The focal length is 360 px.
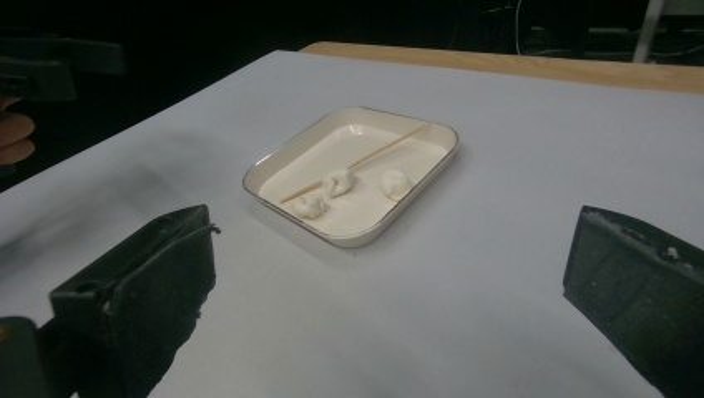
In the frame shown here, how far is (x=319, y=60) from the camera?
57.1 centimetres

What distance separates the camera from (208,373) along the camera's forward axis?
207mm

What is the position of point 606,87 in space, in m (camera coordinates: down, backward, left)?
(-0.105, -0.336, -0.240)

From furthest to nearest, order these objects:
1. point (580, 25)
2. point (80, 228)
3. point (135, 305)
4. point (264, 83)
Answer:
point (580, 25)
point (264, 83)
point (80, 228)
point (135, 305)

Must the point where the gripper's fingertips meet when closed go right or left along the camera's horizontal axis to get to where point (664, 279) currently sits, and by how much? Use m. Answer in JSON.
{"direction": "right", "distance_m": 0.045}

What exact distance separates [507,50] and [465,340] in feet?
6.033

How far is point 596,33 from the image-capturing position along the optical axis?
62.84 inches

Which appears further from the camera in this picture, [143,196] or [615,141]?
[143,196]

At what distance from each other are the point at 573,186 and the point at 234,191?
0.281 meters

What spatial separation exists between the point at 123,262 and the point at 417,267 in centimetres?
19.1

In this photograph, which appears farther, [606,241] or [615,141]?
[615,141]

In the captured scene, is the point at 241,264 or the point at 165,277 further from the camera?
the point at 241,264

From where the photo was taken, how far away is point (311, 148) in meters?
0.364

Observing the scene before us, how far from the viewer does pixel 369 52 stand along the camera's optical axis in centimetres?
60.9

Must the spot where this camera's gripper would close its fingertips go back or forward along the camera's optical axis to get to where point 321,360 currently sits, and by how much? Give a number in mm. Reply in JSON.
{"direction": "forward", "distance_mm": 85}

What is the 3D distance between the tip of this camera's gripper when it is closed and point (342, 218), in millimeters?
165

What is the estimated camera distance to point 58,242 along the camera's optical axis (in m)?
0.342

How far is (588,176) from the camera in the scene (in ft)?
0.836

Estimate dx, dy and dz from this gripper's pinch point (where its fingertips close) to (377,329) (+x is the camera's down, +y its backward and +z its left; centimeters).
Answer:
(6.8, -9.2, -0.6)

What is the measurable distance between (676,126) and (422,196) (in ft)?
0.657

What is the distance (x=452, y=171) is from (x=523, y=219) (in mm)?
72

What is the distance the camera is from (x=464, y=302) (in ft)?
0.671

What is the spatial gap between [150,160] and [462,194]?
1.206ft

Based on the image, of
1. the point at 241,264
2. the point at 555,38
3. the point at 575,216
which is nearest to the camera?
the point at 575,216

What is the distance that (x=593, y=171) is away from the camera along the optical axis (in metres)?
0.257

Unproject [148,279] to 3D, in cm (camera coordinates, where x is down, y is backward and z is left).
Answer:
(1.4, -6.2, 3.5)

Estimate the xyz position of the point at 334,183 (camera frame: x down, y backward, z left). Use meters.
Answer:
(-0.013, -0.297, 0.014)
